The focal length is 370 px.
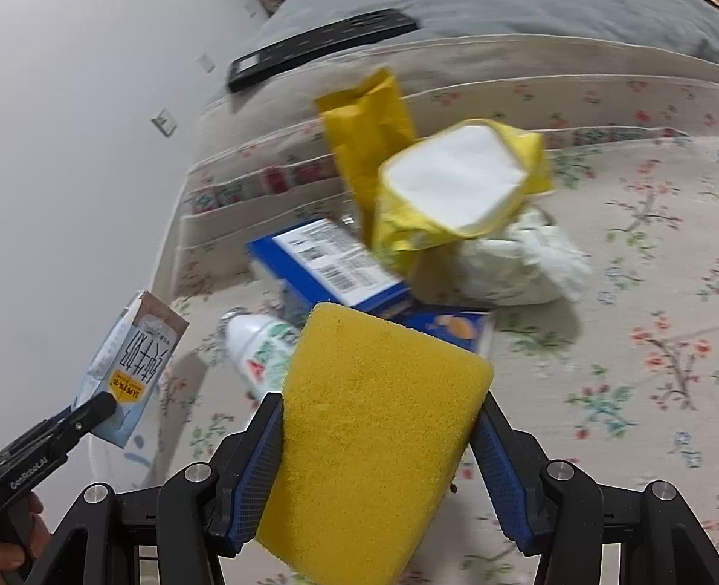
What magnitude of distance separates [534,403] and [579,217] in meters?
0.13

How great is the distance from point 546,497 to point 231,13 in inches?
91.09

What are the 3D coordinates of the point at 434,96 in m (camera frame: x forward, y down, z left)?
(0.225, -0.133, -0.049)

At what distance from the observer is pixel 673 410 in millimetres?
142

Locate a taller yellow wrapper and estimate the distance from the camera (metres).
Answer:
[370,133], 0.230 metres

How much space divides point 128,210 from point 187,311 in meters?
0.72

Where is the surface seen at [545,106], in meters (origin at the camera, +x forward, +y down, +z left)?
(0.214, -0.132, -0.128)

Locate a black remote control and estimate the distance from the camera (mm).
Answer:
[322, 45], 247 mm

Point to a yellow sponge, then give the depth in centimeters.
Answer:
(370, 448), 10.1 centimeters

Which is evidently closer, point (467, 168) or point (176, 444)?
point (467, 168)

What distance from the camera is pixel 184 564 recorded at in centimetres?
4.5

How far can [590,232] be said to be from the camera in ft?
0.70

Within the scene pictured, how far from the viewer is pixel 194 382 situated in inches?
12.12

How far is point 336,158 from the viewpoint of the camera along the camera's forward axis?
23.5 centimetres

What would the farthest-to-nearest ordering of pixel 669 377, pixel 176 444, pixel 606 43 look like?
pixel 176 444
pixel 606 43
pixel 669 377

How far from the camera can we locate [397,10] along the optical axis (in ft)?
0.89

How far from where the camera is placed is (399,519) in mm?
92

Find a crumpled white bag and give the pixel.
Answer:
(522, 259)

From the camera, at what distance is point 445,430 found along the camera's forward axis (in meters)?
0.10

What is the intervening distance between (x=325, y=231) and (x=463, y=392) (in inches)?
6.58

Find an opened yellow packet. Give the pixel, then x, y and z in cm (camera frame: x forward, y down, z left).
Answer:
[461,181], at (19.9, -6.3, -5.7)
